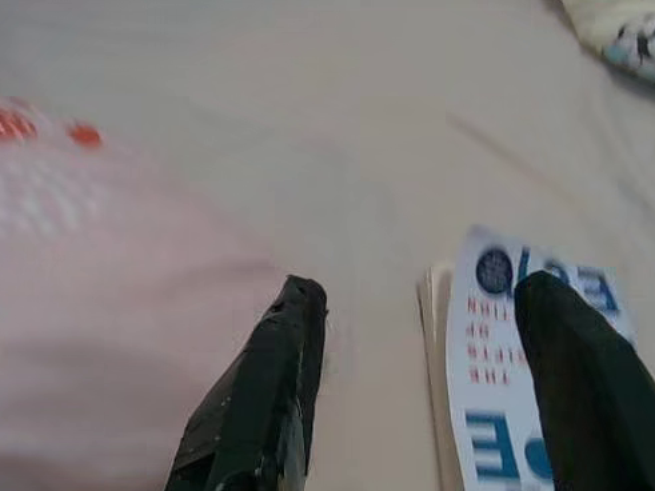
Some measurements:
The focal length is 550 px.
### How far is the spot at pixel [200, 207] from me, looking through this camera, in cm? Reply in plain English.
In camera coordinates, the spot at pixel [200, 207] has a depth of 32.1 cm.

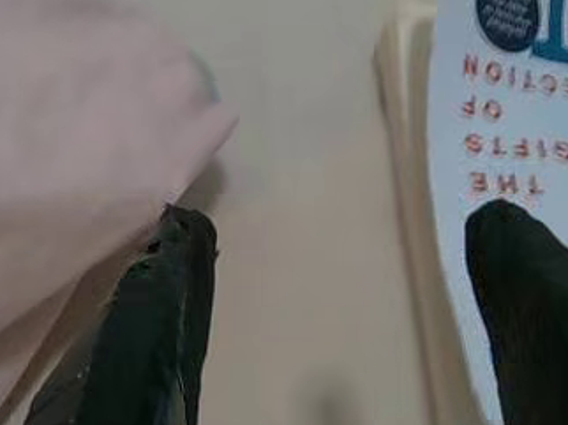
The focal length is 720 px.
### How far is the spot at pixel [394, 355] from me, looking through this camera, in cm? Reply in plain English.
In camera coordinates, the spot at pixel [394, 355] has a depth of 24.4 cm.

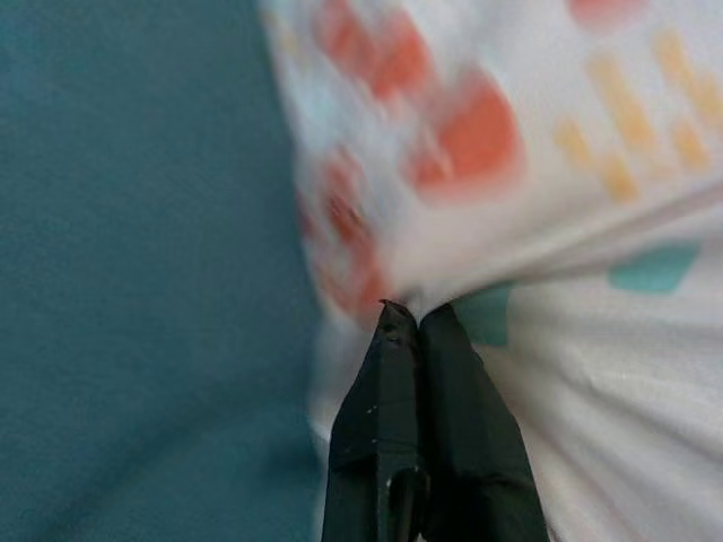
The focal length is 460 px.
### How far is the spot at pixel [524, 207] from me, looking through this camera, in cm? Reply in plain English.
In camera coordinates, the spot at pixel [524, 207] has a depth of 8.6 cm.

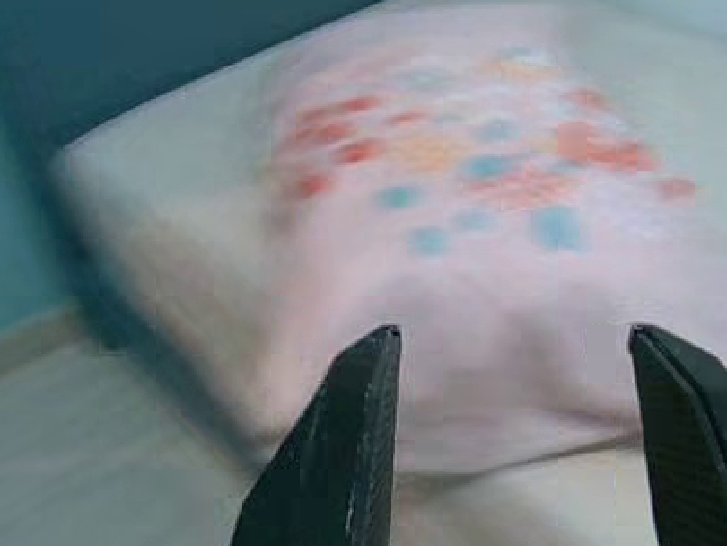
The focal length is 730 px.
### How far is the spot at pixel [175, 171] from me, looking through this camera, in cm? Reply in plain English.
In camera coordinates, the spot at pixel [175, 171] has a depth of 92.3 cm.

